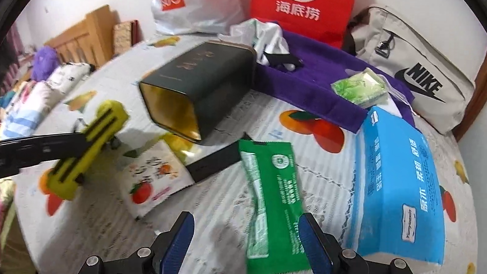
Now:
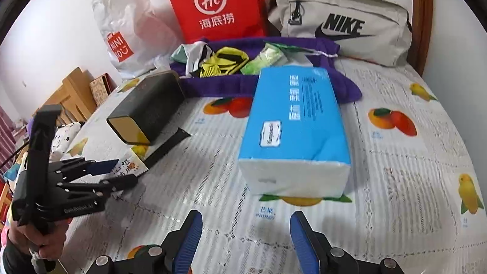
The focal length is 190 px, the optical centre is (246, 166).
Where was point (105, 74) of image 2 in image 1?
[135, 21]
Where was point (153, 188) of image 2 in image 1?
[204, 224]
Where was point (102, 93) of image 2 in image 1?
[125, 40]
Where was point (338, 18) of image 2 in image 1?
[423, 71]
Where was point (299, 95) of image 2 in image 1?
[422, 174]
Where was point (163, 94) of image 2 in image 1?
[236, 76]
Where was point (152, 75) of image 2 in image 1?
[219, 42]
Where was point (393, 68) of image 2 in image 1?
[443, 137]
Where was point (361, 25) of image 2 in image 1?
[438, 88]
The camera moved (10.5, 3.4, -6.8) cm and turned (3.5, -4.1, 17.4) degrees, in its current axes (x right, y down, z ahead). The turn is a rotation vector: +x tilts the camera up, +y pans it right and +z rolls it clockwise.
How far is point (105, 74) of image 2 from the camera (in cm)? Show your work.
In image 1: (135, 21)
Lens distortion: too large to triangulate
Estimated depth ≈ 66.2 cm
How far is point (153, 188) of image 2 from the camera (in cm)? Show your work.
In image 1: (204, 224)
Lens distortion: too large to triangulate
Estimated depth ≈ 20.8 cm
